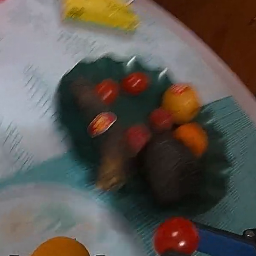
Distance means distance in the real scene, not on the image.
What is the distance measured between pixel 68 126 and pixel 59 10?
317 millimetres

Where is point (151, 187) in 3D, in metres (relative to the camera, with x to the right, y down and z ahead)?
(0.024, 0.056, 0.253)

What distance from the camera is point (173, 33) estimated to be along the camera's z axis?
0.606 m

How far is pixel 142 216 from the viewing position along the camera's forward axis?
26.2cm

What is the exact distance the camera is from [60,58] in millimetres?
368

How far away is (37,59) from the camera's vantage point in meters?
0.349

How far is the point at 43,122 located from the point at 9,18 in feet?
0.794

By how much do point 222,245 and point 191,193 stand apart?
12.2cm

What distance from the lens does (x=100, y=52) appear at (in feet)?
1.375

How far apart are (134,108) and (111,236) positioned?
0.173m

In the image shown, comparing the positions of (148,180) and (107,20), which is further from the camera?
(107,20)

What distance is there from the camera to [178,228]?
14.6 centimetres

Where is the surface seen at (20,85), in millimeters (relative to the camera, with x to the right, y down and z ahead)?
(-126, -56, 305)

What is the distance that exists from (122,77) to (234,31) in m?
1.674

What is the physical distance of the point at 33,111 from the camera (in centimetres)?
28.7

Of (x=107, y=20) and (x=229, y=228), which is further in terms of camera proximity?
(x=107, y=20)

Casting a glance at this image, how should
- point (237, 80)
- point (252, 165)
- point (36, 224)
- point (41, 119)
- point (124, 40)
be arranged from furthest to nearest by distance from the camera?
point (237, 80) > point (124, 40) > point (252, 165) > point (41, 119) > point (36, 224)

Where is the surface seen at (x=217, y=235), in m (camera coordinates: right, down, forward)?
(0.059, 0.062, 0.151)

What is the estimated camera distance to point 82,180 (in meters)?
0.256

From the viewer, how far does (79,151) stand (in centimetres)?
24.7

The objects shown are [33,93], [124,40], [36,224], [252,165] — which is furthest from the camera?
[124,40]

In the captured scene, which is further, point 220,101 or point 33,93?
point 220,101

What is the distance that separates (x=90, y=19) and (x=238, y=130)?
12.40 inches
